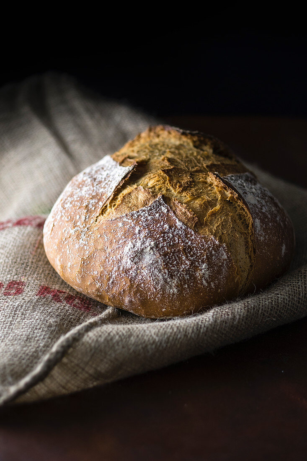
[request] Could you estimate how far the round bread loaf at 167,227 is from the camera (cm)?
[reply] 55.5 centimeters.
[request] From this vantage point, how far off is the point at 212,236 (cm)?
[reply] 55.5 centimeters.
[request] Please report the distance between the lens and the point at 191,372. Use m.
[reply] 0.523 meters.
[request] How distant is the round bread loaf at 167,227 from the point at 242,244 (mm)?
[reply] 68 millimeters.
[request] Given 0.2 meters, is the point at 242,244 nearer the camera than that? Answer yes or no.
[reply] No.
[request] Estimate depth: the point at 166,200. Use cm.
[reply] 56.9 centimeters.
